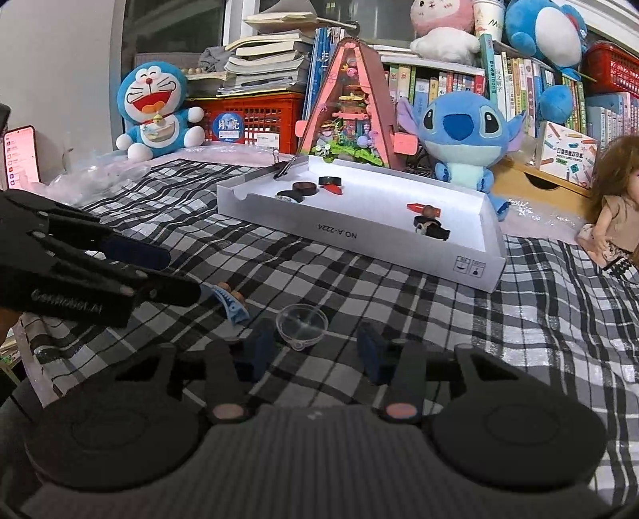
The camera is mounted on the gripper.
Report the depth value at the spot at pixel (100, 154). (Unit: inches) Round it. Depth: 21 inches.
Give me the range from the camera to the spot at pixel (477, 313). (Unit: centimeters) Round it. Somewhere near 20 centimeters.
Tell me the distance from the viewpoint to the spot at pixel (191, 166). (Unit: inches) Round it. About 20 inches from the camera.
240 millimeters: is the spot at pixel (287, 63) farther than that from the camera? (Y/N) Y.
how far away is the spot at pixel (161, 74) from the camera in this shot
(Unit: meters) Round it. Maybe 0.51 meters.
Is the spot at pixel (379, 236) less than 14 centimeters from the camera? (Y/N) N.
